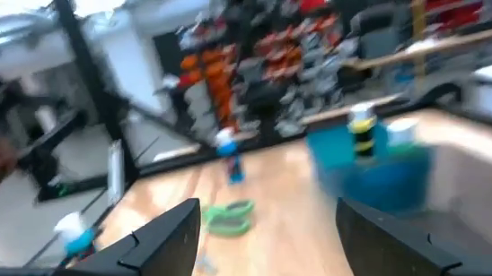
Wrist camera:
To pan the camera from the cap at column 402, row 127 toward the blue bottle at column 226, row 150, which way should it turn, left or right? left
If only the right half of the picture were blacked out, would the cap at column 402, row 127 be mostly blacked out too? yes
